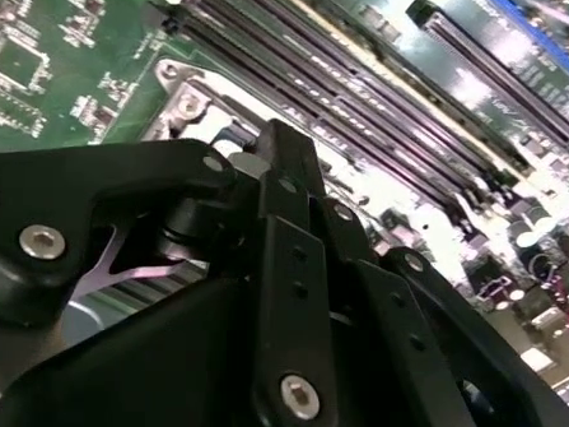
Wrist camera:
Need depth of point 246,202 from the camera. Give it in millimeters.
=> Around 116 mm
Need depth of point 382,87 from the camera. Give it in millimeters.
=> Around 182 mm
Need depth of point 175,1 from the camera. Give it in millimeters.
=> Around 146 mm
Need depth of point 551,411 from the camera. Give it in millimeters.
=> Around 96 mm
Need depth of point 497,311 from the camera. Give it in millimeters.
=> Around 257 mm
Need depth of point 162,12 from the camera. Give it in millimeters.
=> Around 146 mm
